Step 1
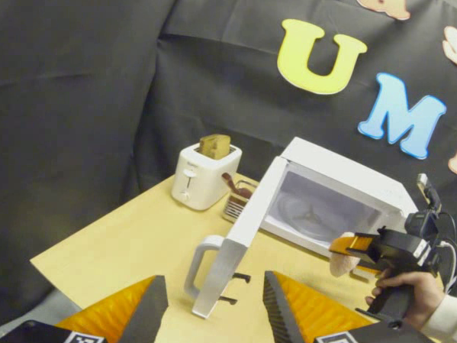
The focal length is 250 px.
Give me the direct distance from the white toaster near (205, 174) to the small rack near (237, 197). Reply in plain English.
Somewhere around 11.5 cm.
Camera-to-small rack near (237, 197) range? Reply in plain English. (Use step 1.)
About 67.6 cm from the camera.
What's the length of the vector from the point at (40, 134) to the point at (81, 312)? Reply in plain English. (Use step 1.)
Looks like 75.8 cm.
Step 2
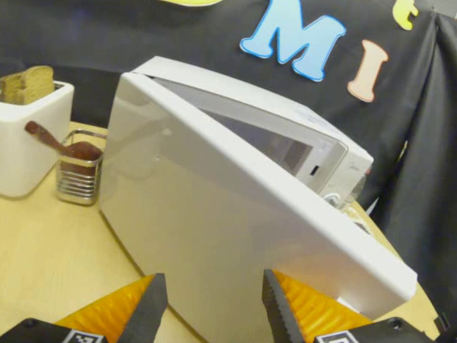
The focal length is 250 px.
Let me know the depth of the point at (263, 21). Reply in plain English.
It's about 64.5 cm away.
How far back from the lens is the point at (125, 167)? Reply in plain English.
28.2 cm or so.
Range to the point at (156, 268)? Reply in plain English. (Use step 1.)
Somewhere near 47.0 cm.
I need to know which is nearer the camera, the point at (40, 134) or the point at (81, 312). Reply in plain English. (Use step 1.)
Closer: the point at (81, 312)
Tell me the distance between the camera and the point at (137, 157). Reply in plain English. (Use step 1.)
About 112.5 cm from the camera.
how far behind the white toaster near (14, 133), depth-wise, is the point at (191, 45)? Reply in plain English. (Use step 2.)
Just about 39.1 cm.
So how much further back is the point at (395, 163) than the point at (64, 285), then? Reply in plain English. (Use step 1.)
Just about 56.9 cm.
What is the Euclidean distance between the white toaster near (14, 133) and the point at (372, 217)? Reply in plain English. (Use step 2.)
Around 146.7 cm, point to point.
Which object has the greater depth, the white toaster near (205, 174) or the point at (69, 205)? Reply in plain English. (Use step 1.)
The point at (69, 205) sits farther back.
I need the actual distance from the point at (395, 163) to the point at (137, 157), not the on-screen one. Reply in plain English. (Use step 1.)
Somewhere around 121.1 cm.
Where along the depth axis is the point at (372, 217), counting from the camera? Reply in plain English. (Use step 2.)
Looks like 115.3 cm.
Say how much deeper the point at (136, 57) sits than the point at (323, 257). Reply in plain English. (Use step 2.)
The point at (136, 57) sits 47.7 cm further back.
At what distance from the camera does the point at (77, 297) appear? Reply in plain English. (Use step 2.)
Somewhere near 23.1 cm.
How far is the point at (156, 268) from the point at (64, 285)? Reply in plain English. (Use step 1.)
Best guess: 20.4 cm.
